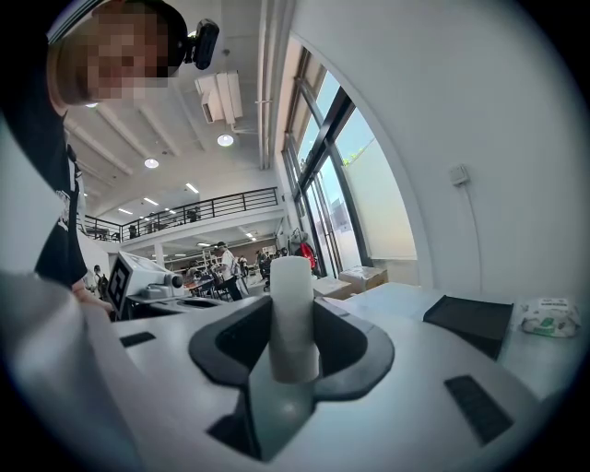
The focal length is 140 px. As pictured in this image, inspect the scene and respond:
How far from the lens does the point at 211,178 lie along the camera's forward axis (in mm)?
4708

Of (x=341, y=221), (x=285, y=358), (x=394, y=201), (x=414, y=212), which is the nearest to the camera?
(x=285, y=358)

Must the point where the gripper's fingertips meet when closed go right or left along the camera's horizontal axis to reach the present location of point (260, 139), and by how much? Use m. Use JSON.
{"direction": "left", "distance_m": 1.158}

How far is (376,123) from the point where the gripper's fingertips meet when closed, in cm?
120.9

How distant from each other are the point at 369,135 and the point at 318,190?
154.3 centimetres

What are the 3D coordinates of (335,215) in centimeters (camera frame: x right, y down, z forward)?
(69.6, -27.2, 234.3)

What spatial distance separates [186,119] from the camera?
2931 mm

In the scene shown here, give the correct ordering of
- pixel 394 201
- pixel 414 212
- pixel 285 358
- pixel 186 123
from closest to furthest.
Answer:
pixel 285 358
pixel 414 212
pixel 394 201
pixel 186 123

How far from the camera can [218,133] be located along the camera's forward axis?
12.630 ft

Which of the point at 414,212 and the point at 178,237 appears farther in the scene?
the point at 178,237

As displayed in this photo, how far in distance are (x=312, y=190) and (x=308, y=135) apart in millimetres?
1415

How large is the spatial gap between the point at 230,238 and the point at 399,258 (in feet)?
17.859

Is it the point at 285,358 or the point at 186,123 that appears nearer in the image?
the point at 285,358

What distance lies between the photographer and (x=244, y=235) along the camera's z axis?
538.3 cm

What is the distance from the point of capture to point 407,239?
1138mm

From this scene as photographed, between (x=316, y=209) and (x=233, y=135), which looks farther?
(x=233, y=135)

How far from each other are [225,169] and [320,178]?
13.552ft

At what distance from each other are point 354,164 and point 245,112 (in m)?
3.905

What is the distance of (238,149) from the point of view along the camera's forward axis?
490.2cm

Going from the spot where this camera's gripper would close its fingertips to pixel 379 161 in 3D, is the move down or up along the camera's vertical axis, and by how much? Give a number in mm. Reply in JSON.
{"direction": "up", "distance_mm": 776}

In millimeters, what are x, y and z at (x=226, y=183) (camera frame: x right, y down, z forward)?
(-2614, -1799, 4864)

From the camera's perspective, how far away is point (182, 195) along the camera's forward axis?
4.466 meters

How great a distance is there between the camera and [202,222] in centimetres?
469.3

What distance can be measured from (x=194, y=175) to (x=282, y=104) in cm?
409.3

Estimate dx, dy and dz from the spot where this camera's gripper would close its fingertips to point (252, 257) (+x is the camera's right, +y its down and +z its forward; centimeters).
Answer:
(-168.7, 100.9, 523.7)

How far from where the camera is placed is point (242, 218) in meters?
4.991

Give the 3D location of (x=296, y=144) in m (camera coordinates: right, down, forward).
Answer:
(0.047, -2.594, 3.775)
